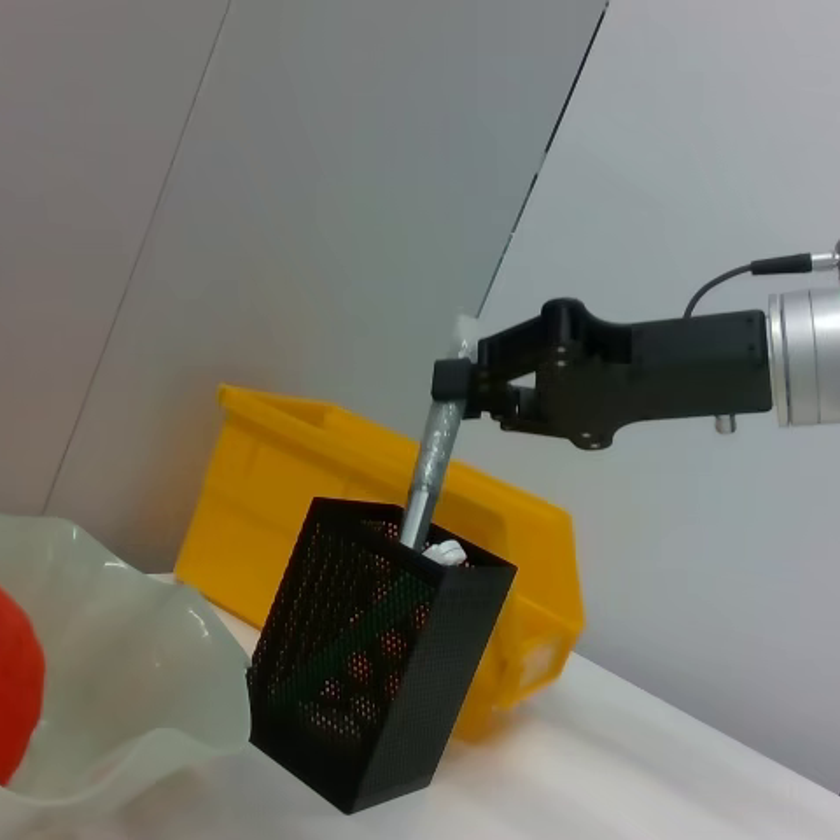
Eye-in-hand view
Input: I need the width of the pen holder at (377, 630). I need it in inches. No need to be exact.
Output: 4 inches.
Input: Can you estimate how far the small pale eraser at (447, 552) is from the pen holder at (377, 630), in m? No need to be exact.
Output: 0.04 metres.
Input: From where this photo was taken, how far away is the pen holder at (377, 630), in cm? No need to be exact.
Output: 43 centimetres.
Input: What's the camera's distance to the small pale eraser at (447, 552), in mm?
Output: 423 millimetres.
